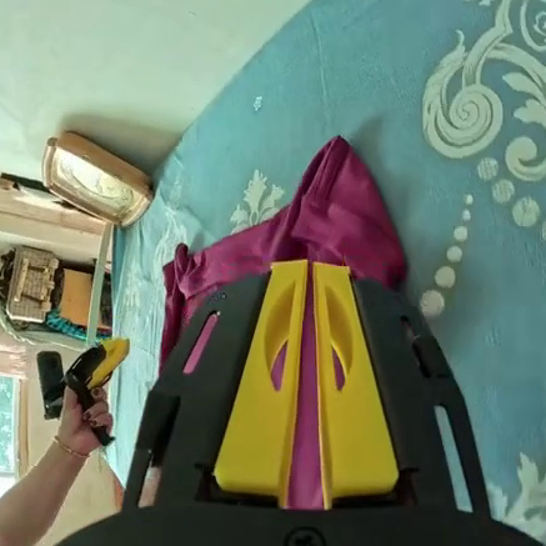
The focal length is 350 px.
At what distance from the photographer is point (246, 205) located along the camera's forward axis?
555 millimetres

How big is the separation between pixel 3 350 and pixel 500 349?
13.482 ft

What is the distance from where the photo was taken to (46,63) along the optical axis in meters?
0.693

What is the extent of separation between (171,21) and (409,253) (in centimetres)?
67.0

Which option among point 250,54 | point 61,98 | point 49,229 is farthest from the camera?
point 49,229

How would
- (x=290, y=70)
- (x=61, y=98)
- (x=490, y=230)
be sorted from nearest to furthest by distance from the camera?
(x=490, y=230) → (x=290, y=70) → (x=61, y=98)

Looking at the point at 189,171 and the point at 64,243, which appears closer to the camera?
the point at 189,171

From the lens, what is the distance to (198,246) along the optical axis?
70.5 cm

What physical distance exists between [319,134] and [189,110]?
0.610 meters

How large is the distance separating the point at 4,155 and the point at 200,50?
41.44 inches

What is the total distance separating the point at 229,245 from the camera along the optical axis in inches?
21.79

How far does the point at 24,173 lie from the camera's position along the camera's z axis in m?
1.300

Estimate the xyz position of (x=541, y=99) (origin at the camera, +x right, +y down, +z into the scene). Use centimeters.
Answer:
(19.8, -13.2, 19.4)

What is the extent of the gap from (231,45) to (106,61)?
0.318 meters

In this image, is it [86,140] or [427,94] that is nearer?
[427,94]

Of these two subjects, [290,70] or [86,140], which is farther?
[86,140]

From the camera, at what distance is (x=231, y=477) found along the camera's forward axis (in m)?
0.060

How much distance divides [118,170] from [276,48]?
0.731m

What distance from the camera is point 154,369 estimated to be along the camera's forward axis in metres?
0.866

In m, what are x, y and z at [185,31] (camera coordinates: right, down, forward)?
(-0.192, -0.498, 0.621)

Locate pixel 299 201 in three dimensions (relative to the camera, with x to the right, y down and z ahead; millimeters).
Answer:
(28, -79, 382)

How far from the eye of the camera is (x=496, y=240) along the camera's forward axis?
21.8cm

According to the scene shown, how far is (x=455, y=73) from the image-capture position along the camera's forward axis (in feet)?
0.861
